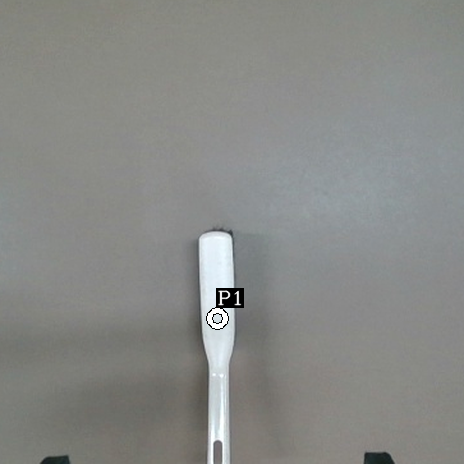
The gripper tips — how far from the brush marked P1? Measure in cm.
41.6 centimetres.
